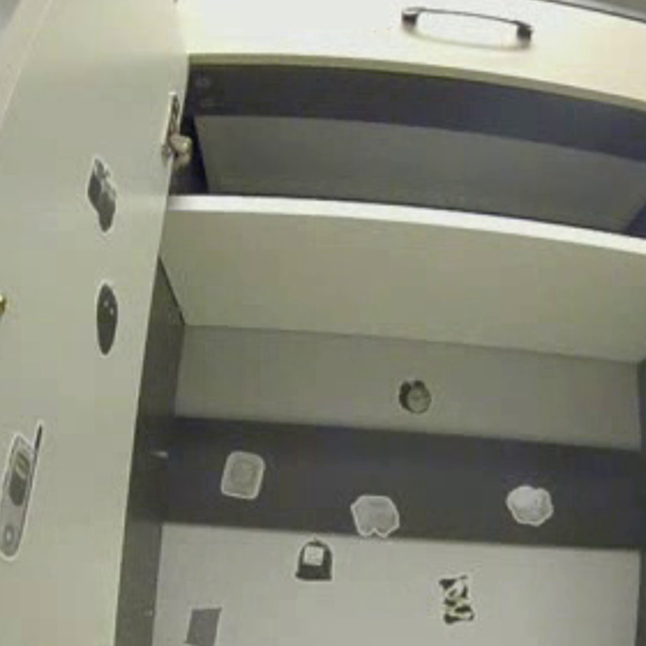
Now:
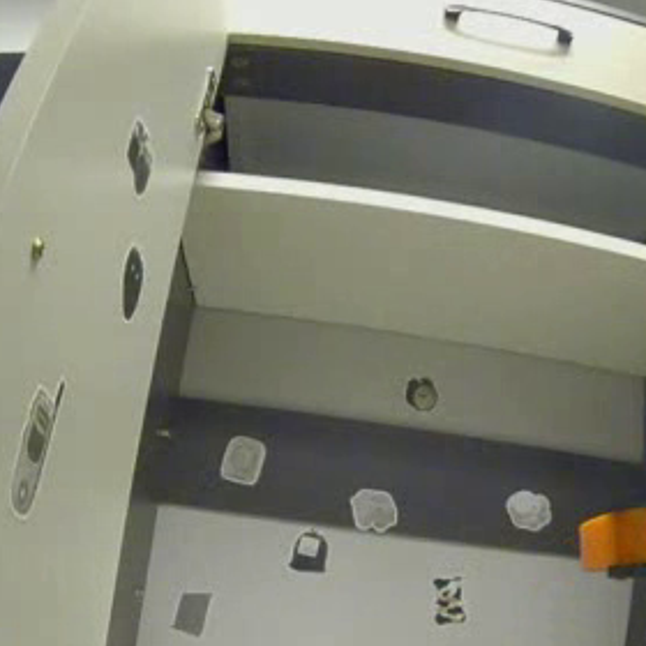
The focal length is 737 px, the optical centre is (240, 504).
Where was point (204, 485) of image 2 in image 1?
[205, 502]
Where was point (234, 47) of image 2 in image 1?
[196, 67]
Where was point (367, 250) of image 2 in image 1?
[345, 261]
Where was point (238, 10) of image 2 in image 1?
[197, 29]
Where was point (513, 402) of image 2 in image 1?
[506, 400]
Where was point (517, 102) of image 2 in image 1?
[485, 101]
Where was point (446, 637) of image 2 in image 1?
[455, 637]
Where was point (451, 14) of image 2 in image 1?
[409, 18]
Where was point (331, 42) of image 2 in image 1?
[293, 55]
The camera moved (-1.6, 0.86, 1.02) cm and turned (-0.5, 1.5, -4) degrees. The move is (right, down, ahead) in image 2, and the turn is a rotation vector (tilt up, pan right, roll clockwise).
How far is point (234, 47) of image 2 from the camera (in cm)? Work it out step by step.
Match in image 1: (196, 67)
Lens distortion: too large to triangulate
Depth by eye: about 48.3 cm
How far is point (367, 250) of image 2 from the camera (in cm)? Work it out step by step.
Match in image 1: (345, 261)
Lens distortion: too large to triangulate
Depth by eye: about 54.0 cm
